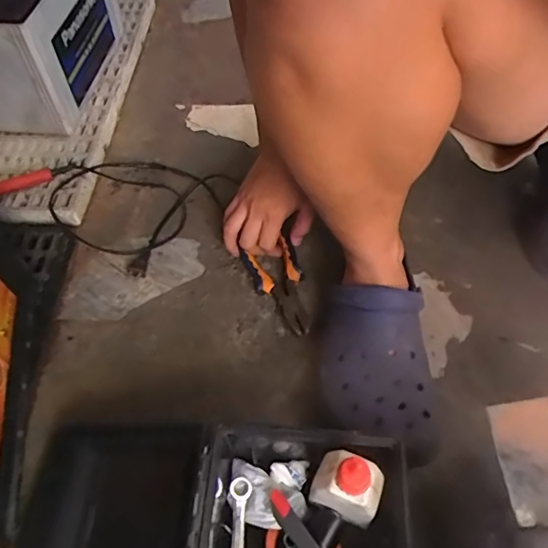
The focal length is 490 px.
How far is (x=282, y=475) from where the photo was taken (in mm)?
490

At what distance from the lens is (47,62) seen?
0.66 meters

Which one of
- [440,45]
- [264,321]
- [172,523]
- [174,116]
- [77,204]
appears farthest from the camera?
[174,116]

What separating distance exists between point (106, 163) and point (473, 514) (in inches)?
25.29

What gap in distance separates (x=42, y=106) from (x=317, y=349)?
51.8 centimetres

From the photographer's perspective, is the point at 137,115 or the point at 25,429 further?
the point at 137,115

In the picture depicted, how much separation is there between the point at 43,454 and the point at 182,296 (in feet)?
0.76

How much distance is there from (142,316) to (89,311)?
2.68 inches

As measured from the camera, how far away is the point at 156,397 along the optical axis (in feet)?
1.85

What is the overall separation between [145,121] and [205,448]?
563 millimetres

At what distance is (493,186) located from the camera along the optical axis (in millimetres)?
691

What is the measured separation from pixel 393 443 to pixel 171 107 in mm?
640

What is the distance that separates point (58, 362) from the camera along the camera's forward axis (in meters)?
0.59

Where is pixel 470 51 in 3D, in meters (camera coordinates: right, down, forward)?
(0.114, -0.129, 0.282)

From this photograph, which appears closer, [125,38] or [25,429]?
[25,429]

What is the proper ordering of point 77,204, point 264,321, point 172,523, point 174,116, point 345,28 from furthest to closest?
1. point 174,116
2. point 77,204
3. point 264,321
4. point 172,523
5. point 345,28

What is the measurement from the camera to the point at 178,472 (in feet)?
1.64

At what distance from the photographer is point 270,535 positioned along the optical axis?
466 millimetres

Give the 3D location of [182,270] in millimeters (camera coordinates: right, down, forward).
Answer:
(-121, -5, 650)

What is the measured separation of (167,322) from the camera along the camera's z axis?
620mm

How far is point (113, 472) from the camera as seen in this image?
507mm

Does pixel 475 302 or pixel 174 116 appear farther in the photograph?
pixel 174 116

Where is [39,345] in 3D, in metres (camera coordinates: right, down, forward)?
(-0.275, 0.083, 0.576)
